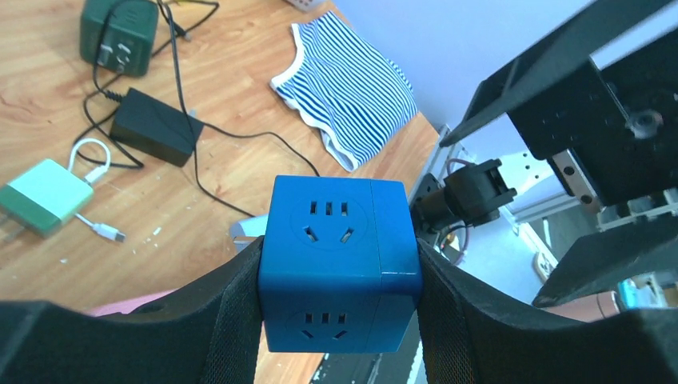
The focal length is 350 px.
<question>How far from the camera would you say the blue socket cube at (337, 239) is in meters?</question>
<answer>0.13</answer>
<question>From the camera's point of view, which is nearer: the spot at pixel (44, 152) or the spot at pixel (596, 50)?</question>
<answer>spot at pixel (596, 50)</answer>
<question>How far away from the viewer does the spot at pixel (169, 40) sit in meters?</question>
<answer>0.41</answer>
